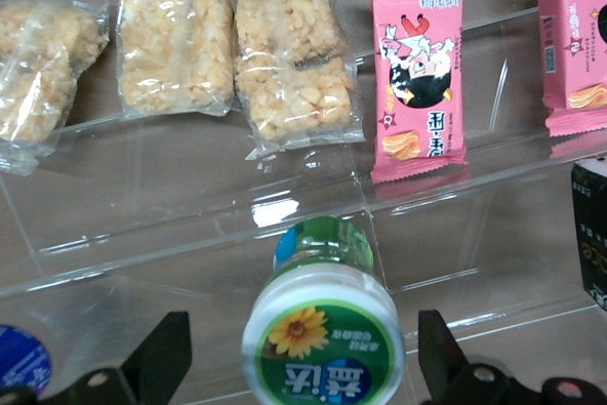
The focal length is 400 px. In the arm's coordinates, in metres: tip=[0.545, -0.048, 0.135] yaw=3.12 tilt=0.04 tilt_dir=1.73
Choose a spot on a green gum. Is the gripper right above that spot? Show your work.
Green gum: pixel (323, 337)
Where the gripper would land: (307, 315)
Offset right in the picture ≈ 0.007 m
Offset up in the picture ≈ 0.006 m (measured parallel to the ground, though from here the point appears below the landing spot)
Picture right, in the arm's axes = (cos(yaw), sin(yaw)) = (cos(3.12), sin(3.12)) = (-1.000, 0.022)
Picture up, in the arm's axes = (-sin(yaw), cos(yaw)) = (-0.022, -1.000)
Move = offset right × picture right + offset up × picture up = 0.007 × (-1.000, 0.022) + 0.006 × (-0.022, -1.000) = (-0.007, -0.006) m
Target = tip + move = (0.545, -0.048) + (-0.007, -0.006) = (0.538, -0.054) m
Distance to move = √((-0.007)² + (-0.006)²) = 0.009 m
Lined up (within 0.02 m)? 0.009 < 0.02, so yes
